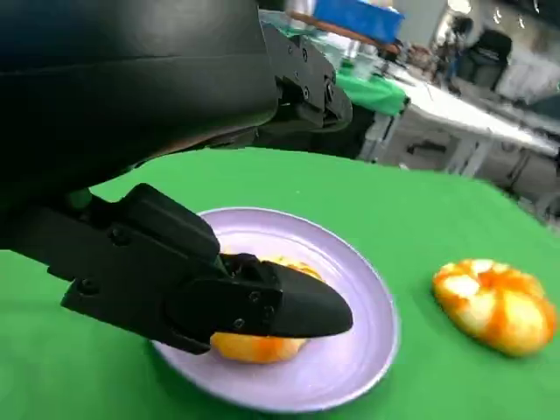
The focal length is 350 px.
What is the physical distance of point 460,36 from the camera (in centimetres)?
430.7

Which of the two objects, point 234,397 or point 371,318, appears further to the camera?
point 371,318

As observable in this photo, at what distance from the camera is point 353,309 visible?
0.947ft

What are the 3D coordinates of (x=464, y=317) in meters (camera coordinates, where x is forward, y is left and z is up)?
(0.306, -0.160, -0.095)

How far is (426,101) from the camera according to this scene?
3.725 feet

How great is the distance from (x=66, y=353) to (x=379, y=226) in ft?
1.154

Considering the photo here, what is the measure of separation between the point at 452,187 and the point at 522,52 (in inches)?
181.21

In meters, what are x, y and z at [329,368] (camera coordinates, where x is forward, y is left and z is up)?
(0.234, -0.030, -0.108)

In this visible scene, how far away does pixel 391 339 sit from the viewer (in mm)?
245

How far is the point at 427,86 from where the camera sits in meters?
1.423

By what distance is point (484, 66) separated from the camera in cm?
266.8

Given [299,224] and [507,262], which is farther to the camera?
[507,262]

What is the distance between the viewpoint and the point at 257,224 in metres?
0.347

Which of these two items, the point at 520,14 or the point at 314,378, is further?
the point at 520,14

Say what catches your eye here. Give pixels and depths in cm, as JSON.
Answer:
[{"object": "plate", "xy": [350, 350], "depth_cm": 25.1}, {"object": "bread", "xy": [258, 348], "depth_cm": 21.2}]

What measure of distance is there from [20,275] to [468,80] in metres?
3.233

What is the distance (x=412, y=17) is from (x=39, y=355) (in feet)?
4.464

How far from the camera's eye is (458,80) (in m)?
2.852
